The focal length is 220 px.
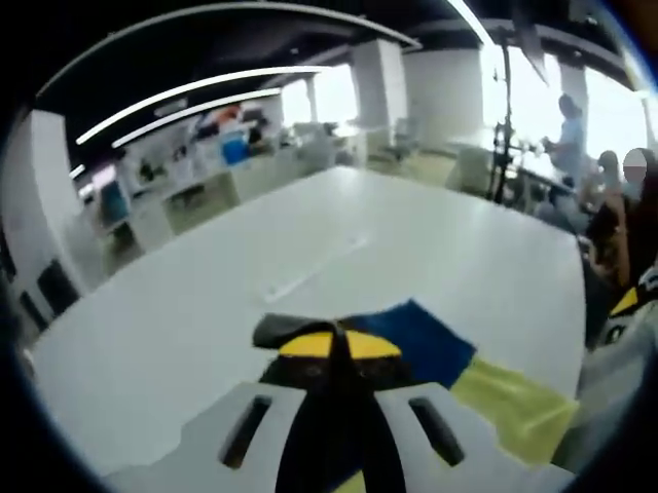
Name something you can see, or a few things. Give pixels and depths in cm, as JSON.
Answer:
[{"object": "thin strip", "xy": [308, 272], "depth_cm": 46.1}]

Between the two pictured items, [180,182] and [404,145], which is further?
[404,145]

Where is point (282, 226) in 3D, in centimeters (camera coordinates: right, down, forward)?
(-17.1, -4.2, 65.5)

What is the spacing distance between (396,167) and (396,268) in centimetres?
343.7

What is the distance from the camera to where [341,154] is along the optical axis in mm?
2225

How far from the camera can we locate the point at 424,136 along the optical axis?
165.06 inches

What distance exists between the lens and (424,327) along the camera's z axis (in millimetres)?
308

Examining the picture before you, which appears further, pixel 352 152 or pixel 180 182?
pixel 352 152

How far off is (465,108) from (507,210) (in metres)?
4.179

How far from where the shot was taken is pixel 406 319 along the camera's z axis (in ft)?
1.075

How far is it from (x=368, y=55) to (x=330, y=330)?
4.753 metres

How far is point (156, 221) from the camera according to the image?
156.1 centimetres

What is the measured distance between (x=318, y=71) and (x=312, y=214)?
17.750ft

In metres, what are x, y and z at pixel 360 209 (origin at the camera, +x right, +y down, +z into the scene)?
(0.071, -0.099, 0.687)

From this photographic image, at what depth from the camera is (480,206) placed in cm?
61.7

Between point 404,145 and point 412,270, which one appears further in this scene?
point 404,145

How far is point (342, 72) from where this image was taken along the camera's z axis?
3.883 m

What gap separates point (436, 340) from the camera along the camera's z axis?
0.280 m
